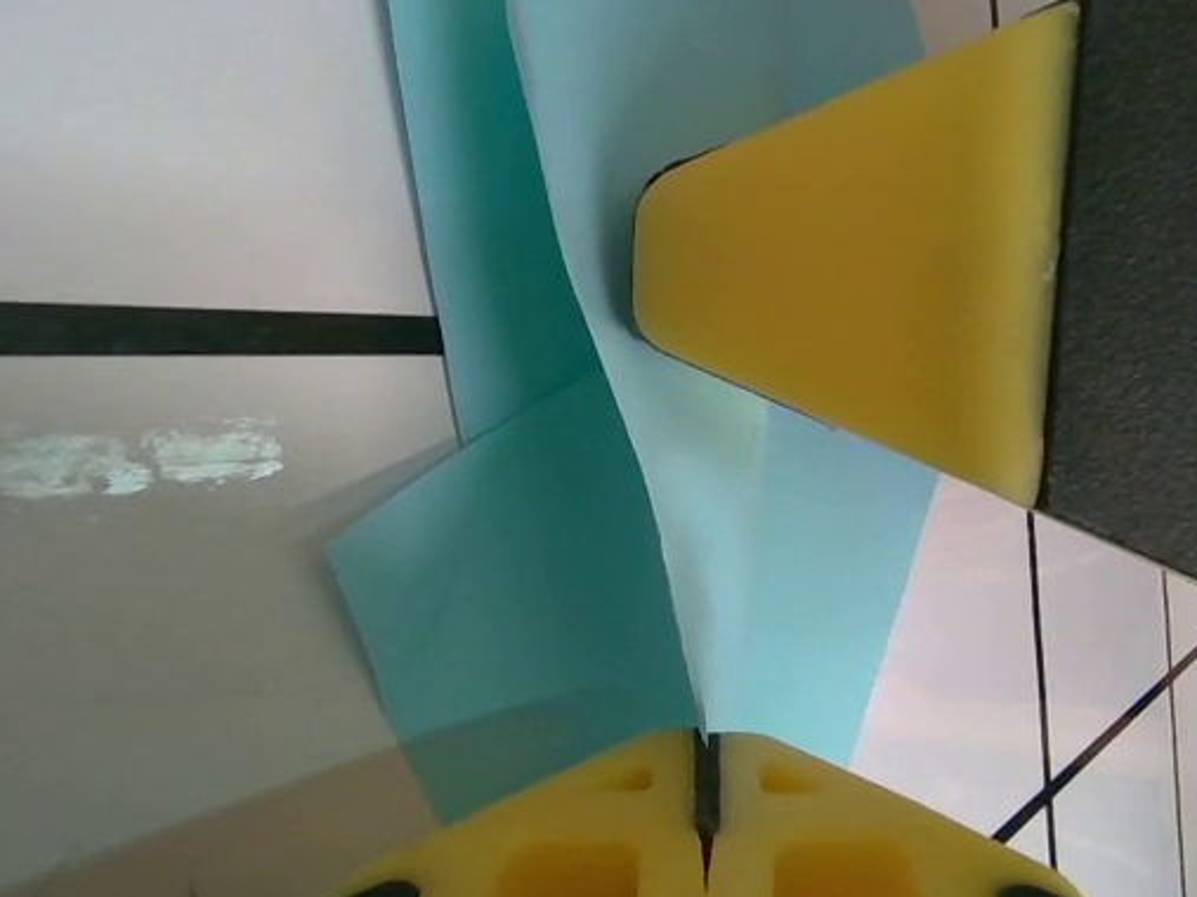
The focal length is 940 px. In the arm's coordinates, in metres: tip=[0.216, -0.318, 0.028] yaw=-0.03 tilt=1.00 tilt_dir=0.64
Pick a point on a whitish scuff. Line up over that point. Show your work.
Whitish scuff: at (29, 468)
Where the gripper would land: (575, 750)
Error right in the picture ≈ -0.055 m
Error up in the picture ≈ 0.029 m
Picture right, in the arm's axes = (cos(yaw), sin(yaw)) = (cos(-0.03), sin(-0.03)) = (1.000, -0.030)
Picture up, in the arm's axes = (-sin(yaw), cos(yaw)) = (0.030, 1.000)
Move = error right · picture right + error up · picture up = -0.055 · (1.000, -0.030) + 0.029 · (0.030, 1.000) = (-0.054, 0.031) m
Target = tip + move = (0.216, -0.318) + (-0.054, 0.031) = (0.162, -0.287) m
Distance to move = √((-0.054)² + 0.031²) = 0.062 m
Lined up to begin with (within 0.02 m)? 0.062 ≥ 0.02, so no
